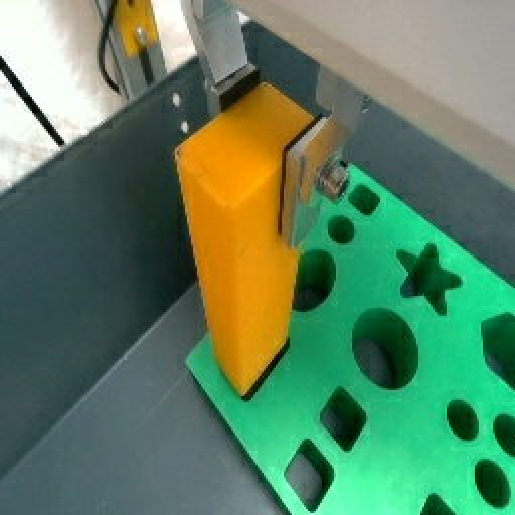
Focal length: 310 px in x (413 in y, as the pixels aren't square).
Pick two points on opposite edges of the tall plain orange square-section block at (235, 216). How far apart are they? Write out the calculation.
Physical span ≈ 15.0 cm
Edges: (221, 367), (247, 94)
Span in the image = sqrt((247 - 221)^2 + (367 - 94)^2) = 274 px
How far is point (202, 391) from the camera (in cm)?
26.4
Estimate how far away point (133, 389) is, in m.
0.293
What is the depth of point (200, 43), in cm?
12.3
